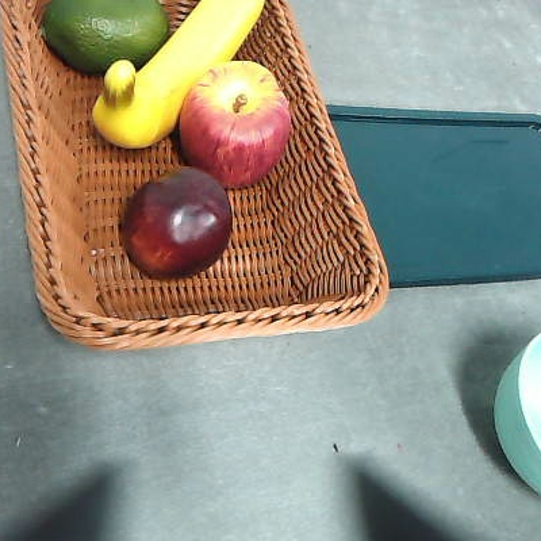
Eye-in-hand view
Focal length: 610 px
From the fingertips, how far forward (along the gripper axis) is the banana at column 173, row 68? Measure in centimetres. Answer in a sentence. Ignoring sideways offset, the banana at column 173, row 68 is ahead of the fingertips along the gripper's pointing direction by 31.5 cm.
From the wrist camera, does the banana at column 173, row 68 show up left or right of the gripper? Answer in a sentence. Relative to the gripper, the banana at column 173, row 68 is on the left.
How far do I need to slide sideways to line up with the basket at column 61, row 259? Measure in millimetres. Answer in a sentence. The sideways correction needed to align the end effector with the basket at column 61, row 259 is 88 mm left.
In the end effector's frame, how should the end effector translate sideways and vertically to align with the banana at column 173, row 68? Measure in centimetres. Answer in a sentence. The in-plane displacement from the gripper axis to the banana at column 173, row 68 amounts to 3.9 cm left and 8.7 cm up.
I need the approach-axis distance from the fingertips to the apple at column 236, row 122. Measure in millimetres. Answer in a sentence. In the gripper's forward direction, the gap from the tips to the apple at column 236, row 122 measures 275 mm.
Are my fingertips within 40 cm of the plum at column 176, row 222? Yes
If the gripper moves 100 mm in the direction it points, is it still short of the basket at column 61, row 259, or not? Yes
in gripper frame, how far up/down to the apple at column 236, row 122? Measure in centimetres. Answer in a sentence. In the tool frame, the vertical correction needed to align with the apple at column 236, row 122 is 5.6 cm up.
